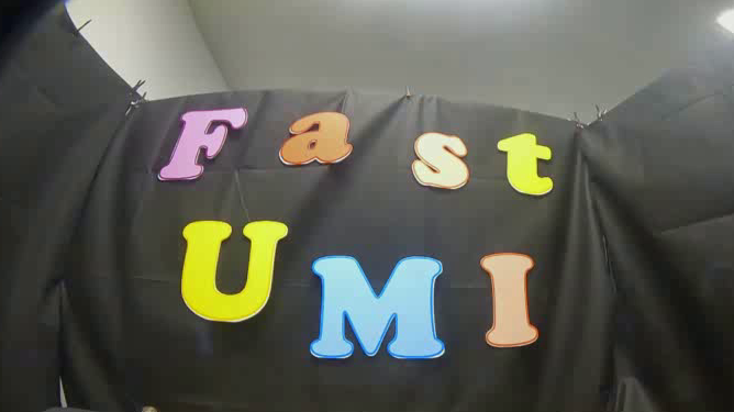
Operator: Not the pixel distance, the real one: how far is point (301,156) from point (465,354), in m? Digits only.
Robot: 0.875
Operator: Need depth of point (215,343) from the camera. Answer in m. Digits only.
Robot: 0.876
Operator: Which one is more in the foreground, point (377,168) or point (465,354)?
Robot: point (465,354)
